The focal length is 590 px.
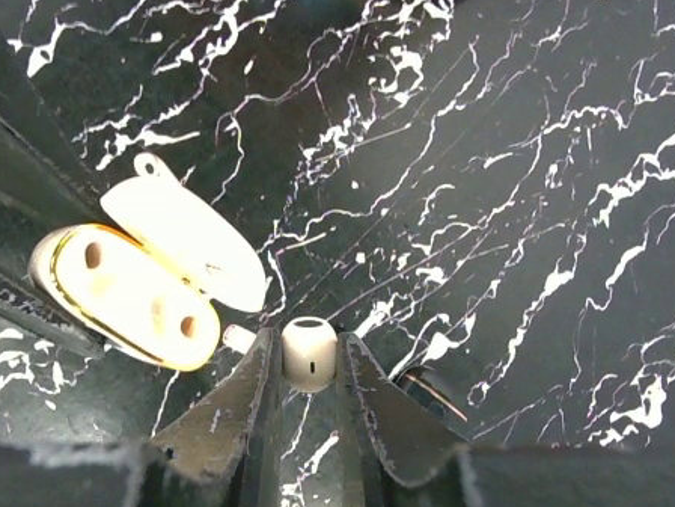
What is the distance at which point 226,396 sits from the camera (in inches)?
3.88

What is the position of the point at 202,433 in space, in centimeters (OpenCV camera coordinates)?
(-1.9, 2.5, 8.1)

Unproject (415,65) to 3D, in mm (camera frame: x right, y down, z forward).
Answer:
(55, -133, 423)

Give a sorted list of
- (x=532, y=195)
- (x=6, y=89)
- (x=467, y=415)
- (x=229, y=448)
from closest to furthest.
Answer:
(x=229, y=448) → (x=6, y=89) → (x=467, y=415) → (x=532, y=195)

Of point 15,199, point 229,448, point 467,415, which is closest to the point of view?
point 229,448

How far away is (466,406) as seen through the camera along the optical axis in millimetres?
401

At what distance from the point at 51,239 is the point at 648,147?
0.477 meters

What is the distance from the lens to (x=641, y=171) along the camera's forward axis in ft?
1.576

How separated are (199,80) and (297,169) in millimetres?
82

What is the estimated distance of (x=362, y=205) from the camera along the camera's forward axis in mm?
395

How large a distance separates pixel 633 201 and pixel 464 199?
0.153 m

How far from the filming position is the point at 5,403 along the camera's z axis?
1.016 feet

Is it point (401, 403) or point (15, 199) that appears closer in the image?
point (401, 403)

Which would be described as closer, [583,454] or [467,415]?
[583,454]

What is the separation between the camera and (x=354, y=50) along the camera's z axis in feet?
1.338

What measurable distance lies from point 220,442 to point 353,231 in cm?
31.6

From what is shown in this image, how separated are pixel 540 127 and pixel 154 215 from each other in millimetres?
375

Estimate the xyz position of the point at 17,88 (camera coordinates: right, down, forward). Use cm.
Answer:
(-7.4, -3.8, 13.4)

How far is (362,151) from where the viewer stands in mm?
400

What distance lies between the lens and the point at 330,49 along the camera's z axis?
1.320ft

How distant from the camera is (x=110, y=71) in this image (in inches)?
13.82

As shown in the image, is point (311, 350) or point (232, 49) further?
point (232, 49)

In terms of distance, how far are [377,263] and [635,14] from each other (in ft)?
1.050
